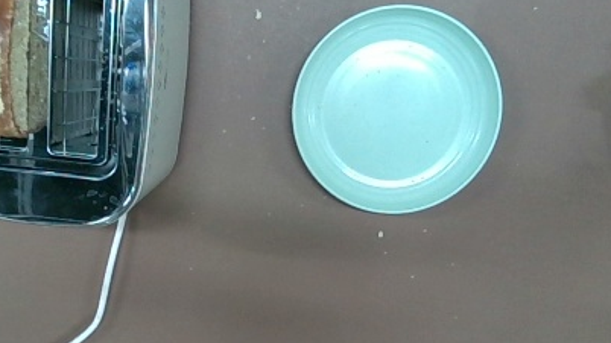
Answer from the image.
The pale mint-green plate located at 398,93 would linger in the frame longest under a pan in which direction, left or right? right
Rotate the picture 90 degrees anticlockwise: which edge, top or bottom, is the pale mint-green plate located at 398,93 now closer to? top
